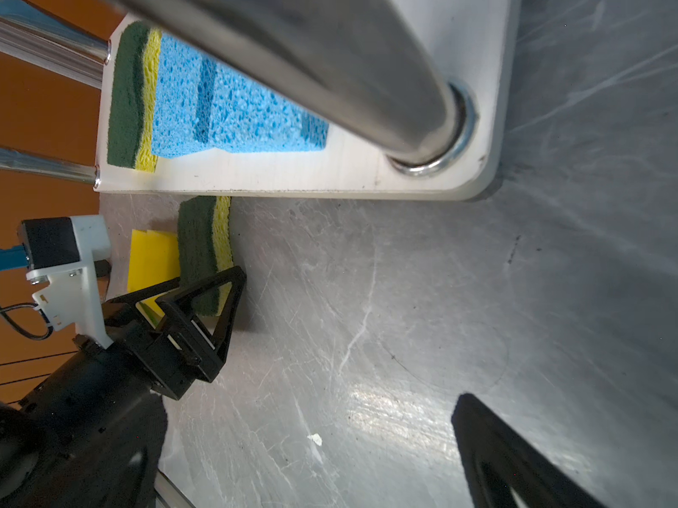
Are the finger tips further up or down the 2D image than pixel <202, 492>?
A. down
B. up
B.

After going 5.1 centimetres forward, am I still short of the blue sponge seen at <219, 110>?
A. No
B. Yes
B.

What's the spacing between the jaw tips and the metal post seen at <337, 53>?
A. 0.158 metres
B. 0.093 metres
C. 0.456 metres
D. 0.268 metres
B.

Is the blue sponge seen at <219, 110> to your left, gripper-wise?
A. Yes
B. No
A.

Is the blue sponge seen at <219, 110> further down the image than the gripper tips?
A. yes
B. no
B.

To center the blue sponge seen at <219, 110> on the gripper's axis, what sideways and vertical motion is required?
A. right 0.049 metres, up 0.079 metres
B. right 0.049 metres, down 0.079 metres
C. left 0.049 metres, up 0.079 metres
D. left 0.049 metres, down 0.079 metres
C.

